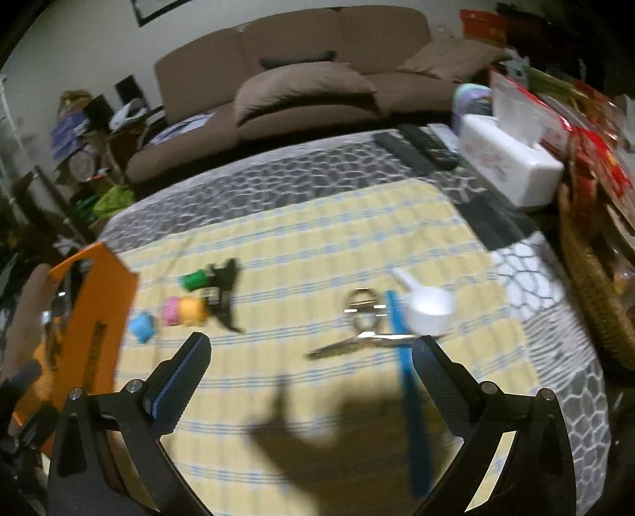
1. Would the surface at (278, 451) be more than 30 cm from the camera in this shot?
no
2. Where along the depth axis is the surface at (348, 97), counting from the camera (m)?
0.733 m from the camera.
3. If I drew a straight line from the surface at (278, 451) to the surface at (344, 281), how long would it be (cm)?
The distance is about 17.4 cm.
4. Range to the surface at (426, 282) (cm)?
Estimated at 22.6 cm.
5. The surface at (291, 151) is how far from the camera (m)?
Approximately 0.466 m.
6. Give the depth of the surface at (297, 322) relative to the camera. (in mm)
Its depth is about 230 mm.
